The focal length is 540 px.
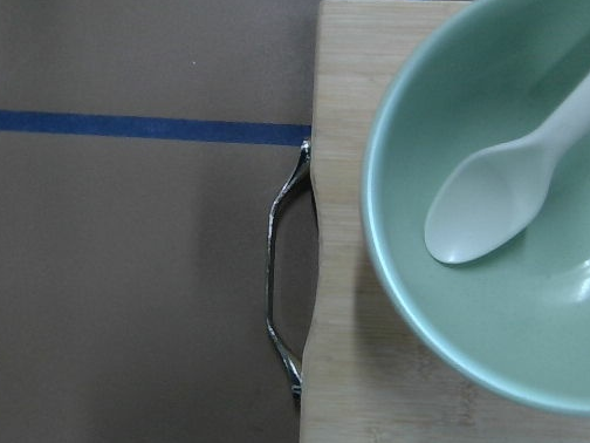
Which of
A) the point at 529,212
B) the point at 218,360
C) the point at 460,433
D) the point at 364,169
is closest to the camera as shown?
the point at 364,169

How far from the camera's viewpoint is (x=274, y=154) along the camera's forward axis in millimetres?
258

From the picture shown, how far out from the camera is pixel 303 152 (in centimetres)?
25.6

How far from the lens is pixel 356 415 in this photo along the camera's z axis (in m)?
0.233

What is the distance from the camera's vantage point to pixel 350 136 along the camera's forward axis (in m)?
0.240

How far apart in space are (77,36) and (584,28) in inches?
8.80

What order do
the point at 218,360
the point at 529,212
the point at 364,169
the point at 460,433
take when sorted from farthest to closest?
the point at 218,360, the point at 460,433, the point at 529,212, the point at 364,169

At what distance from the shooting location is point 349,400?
0.767ft

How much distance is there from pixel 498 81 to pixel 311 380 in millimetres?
145

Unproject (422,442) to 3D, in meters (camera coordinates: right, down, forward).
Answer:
(0.055, 0.095, 0.230)

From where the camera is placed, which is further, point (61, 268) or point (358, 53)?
point (61, 268)

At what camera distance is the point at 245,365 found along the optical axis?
25.5 centimetres

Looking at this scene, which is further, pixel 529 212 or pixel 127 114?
pixel 127 114

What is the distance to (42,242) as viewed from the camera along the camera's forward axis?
0.266 m

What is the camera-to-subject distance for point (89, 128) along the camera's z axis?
26.6cm

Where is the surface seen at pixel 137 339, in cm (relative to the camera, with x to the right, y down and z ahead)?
(-7.4, 5.6, 26.0)

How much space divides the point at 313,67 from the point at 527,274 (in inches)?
5.31

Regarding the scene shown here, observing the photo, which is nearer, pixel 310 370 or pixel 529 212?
pixel 529 212

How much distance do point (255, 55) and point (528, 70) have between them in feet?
0.409

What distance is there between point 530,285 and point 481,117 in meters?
0.069

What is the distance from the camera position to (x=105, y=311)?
0.859ft

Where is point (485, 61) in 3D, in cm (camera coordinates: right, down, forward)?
(6.8, -5.7, 19.1)

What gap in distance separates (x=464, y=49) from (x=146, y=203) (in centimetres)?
15.9
